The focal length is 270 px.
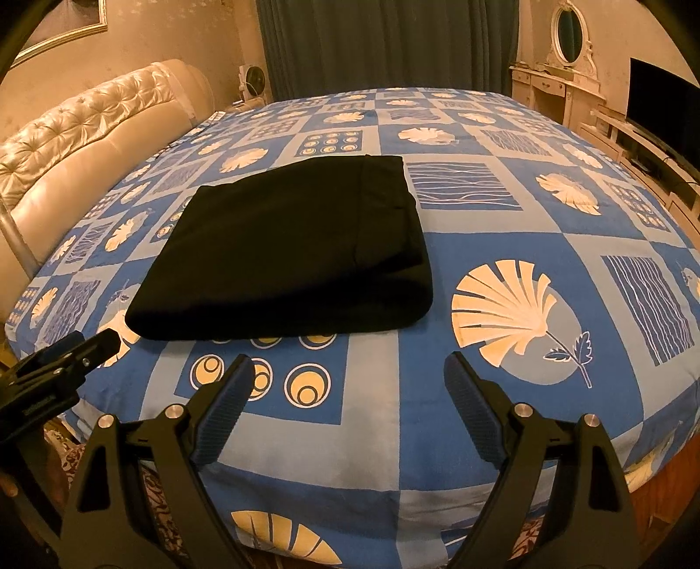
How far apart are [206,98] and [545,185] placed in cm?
192.4

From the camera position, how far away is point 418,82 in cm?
220.0

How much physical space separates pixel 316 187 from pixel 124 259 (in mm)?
391

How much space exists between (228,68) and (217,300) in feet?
9.40

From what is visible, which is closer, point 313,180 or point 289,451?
point 289,451

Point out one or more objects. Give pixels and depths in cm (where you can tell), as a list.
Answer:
- blue patterned bedspread [546,228]: 28.2 cm
- tufted cream headboard [88,135]

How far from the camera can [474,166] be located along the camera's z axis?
0.41 m

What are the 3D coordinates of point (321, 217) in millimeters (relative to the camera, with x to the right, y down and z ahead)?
(-26, -62, 243)

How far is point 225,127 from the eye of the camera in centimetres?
103.8

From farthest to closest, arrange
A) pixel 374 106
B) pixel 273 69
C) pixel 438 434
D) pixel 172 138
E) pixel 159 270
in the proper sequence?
pixel 273 69 → pixel 172 138 → pixel 374 106 → pixel 159 270 → pixel 438 434

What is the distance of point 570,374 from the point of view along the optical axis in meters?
0.16

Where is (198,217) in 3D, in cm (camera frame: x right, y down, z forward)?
(-18.7, -8.4, 29.0)

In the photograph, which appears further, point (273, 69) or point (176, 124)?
point (273, 69)

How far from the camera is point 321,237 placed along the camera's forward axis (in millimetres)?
228

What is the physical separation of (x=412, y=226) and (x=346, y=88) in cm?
290.0

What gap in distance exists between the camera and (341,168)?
280 mm

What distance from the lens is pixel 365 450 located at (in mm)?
152

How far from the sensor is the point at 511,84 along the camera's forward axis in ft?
6.42
